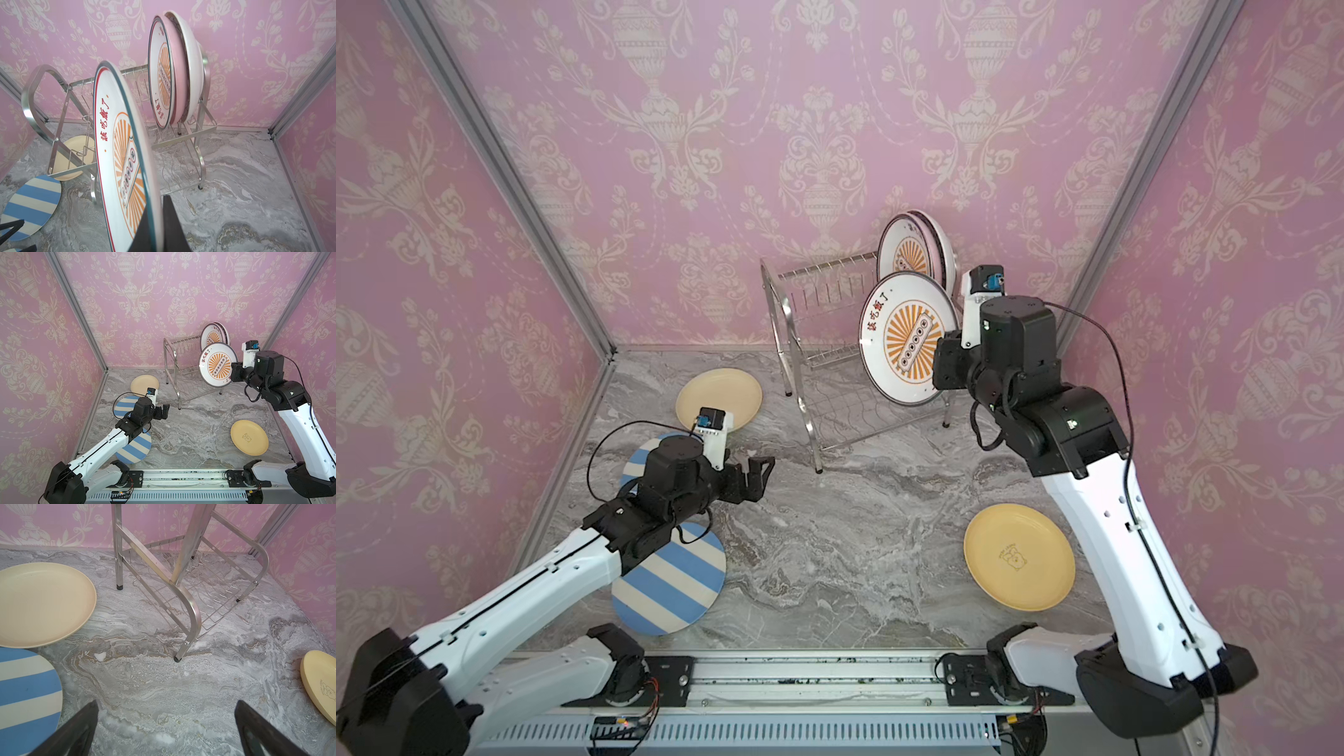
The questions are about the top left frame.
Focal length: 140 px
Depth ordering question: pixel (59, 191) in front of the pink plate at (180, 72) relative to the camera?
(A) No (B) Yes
A
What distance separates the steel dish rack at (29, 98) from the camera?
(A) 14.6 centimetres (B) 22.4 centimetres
B
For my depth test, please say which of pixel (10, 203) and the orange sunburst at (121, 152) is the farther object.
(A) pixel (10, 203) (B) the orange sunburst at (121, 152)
A
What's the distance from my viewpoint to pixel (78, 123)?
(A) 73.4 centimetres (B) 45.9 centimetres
A
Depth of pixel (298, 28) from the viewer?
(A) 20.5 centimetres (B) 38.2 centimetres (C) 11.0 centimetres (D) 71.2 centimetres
B
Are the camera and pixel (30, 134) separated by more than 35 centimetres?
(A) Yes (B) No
A
